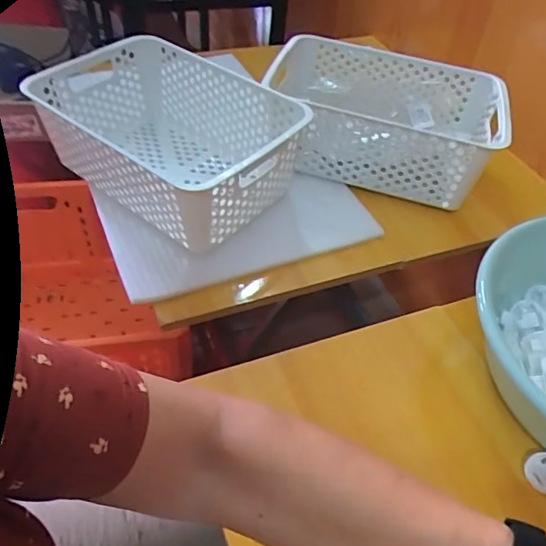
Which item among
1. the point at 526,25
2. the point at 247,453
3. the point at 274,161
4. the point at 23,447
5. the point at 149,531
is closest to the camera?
the point at 23,447

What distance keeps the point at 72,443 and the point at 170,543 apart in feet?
0.935

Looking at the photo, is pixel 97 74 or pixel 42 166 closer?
pixel 97 74

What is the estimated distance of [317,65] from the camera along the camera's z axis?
2.453ft

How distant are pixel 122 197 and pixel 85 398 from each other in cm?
38.6

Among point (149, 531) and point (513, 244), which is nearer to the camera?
point (149, 531)

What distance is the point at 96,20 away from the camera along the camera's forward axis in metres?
1.511

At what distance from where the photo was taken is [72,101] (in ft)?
2.053

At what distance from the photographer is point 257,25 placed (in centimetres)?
148.9

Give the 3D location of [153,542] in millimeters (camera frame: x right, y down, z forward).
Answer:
(-110, 247, 464)

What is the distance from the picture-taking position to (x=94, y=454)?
0.794 ft

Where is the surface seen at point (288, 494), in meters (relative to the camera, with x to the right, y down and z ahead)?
(0.008, 0.118, 0.269)

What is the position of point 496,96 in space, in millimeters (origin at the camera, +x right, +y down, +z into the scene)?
(316, -251, 720)

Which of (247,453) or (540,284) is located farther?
(540,284)

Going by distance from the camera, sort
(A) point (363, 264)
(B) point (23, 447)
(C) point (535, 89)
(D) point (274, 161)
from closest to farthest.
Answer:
(B) point (23, 447), (D) point (274, 161), (A) point (363, 264), (C) point (535, 89)

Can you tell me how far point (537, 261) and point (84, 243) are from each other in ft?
2.730

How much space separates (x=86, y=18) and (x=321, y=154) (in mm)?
1197

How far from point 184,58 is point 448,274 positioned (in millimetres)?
729

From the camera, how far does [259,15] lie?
1.427 metres

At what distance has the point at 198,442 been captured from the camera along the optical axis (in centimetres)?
27.7

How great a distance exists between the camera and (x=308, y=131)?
2.105 feet

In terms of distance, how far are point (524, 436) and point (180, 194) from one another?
397 millimetres

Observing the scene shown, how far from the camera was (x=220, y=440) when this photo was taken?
0.279 m
